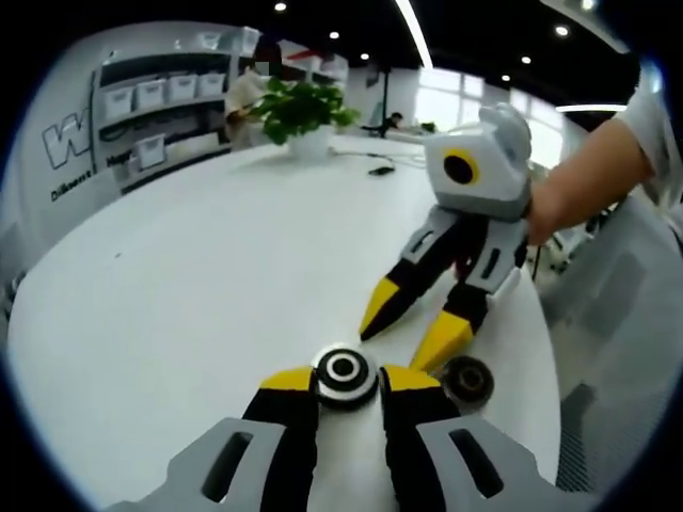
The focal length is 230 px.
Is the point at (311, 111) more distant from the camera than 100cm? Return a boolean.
false
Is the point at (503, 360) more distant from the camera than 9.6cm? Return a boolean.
true
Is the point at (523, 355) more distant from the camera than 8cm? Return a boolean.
true
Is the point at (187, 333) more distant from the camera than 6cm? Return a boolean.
true
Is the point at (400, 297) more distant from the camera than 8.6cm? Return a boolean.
true
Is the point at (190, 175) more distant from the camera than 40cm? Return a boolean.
true
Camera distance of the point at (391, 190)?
47.6cm
